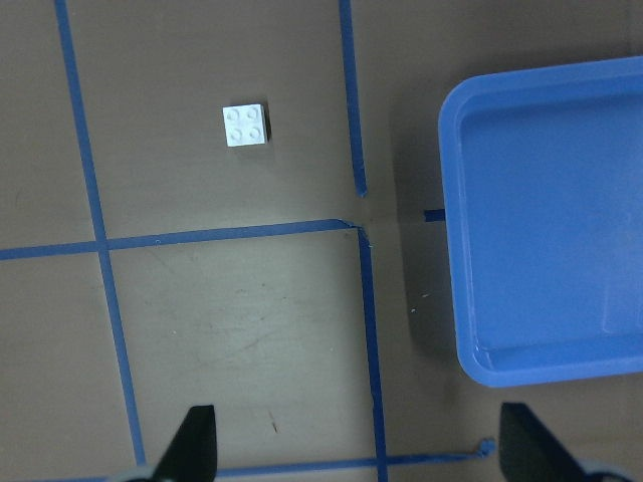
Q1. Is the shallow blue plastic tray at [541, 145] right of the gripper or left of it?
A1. Right!

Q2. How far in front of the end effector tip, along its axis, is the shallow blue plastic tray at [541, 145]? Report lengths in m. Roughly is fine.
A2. Still 0.25 m.

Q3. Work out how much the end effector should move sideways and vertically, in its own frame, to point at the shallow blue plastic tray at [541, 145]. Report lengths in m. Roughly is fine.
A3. It's 0.17 m right and 0.12 m up in the gripper's frame.

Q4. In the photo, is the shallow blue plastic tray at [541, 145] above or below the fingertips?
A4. In the photo, the shallow blue plastic tray at [541, 145] is above the fingertips.

